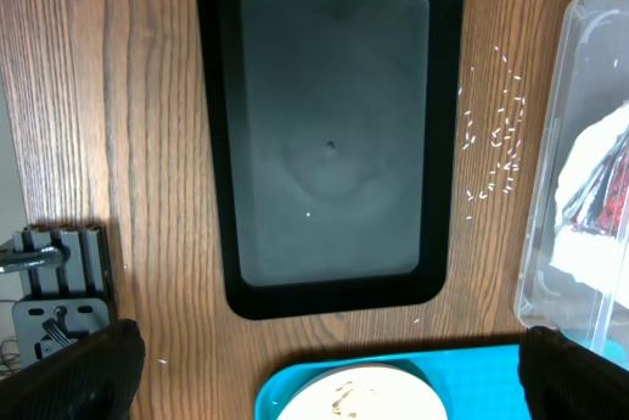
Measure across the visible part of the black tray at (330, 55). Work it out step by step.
True span ≈ 20.7 cm
Opposite edges: (212, 150), (453, 150)
Span in the image = 453 − 212 = 241 px
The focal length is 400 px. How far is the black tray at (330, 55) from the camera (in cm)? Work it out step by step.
Depth = focal length × true span / span in the image = 400 × 20.7 / 241 = 34.4 cm
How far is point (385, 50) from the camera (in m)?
0.322
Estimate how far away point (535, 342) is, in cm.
9.0
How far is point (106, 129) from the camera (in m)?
0.303
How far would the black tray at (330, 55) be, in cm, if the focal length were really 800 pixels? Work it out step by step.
Depth = focal length × true span / span in the image = 800 × 20.7 / 241 = 68.7 cm
